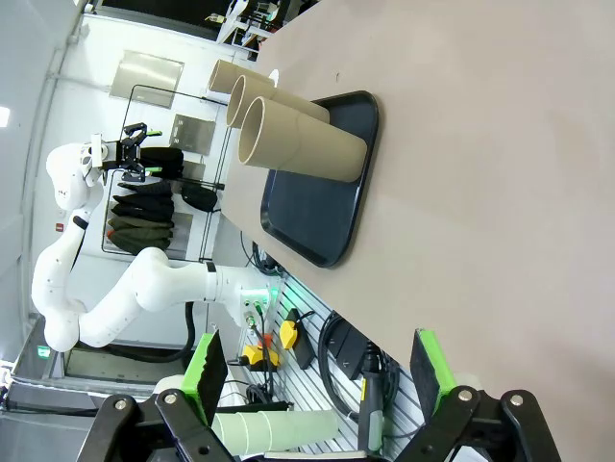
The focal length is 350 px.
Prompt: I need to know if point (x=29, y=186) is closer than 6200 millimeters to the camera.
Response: yep

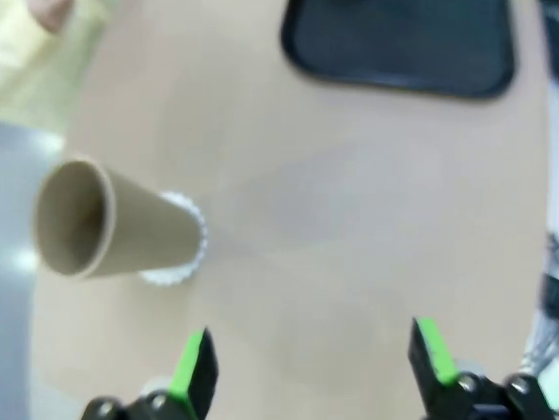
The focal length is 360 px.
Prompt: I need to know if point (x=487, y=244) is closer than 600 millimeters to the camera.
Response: yep

